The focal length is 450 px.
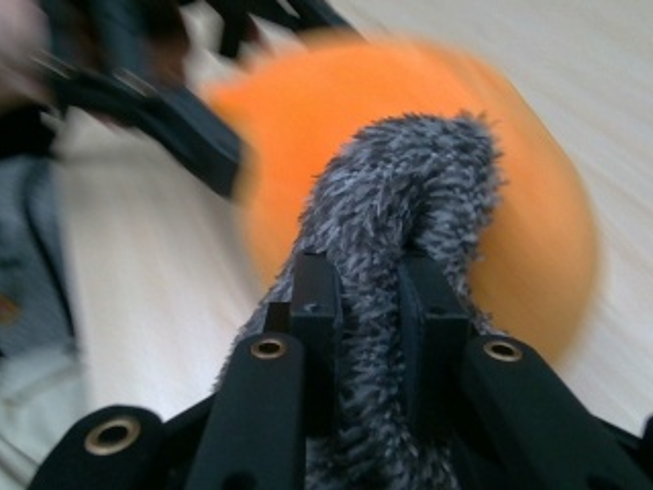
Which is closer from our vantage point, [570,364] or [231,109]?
[231,109]

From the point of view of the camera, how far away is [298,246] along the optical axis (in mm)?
99

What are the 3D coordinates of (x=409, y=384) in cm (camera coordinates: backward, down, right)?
(-7.8, 2.4, 1.4)

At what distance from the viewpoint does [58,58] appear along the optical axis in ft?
0.428

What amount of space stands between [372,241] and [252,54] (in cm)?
14.7

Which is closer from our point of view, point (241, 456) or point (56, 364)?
point (241, 456)

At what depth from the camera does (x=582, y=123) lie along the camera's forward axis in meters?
0.274

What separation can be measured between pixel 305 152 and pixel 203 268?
0.147m

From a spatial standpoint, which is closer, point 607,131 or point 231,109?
point 231,109

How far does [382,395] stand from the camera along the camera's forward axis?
0.264ft

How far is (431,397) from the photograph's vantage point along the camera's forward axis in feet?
0.245

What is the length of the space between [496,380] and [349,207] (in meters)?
0.045

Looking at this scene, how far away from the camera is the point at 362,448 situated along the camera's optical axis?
0.078m

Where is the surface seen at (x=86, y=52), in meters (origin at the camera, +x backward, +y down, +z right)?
(-0.135, -0.060, -0.074)

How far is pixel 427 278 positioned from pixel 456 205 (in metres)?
0.024

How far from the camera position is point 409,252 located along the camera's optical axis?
9.6cm

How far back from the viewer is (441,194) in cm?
9.8
